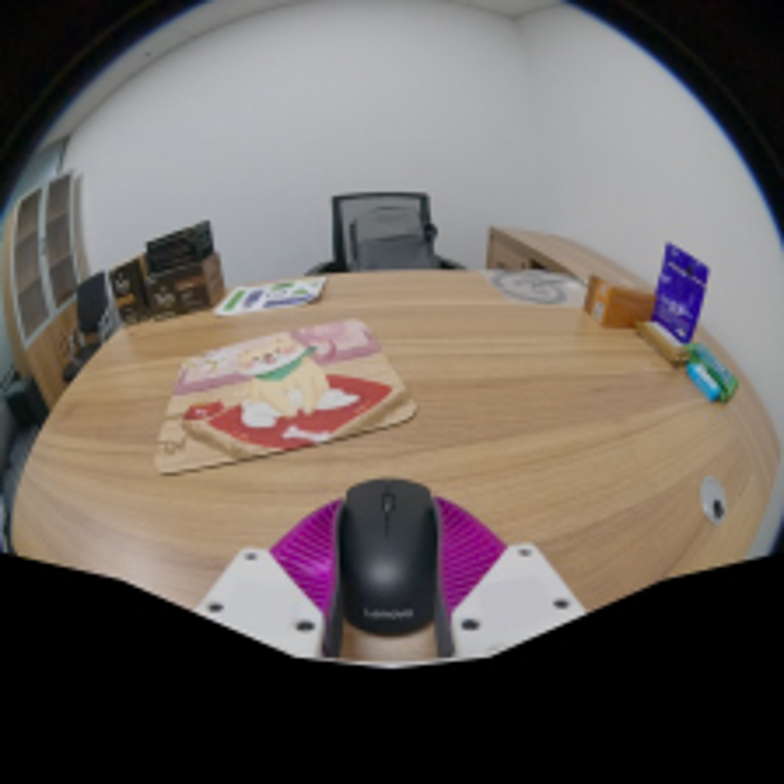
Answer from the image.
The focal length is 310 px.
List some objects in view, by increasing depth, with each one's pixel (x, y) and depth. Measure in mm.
- cartoon dog mouse pad: [260, 397], 291 mm
- dark brown box: [190, 288], 459 mm
- black mesh office chair: [369, 229], 1079 mm
- wooden cabinet: [509, 246], 1085 mm

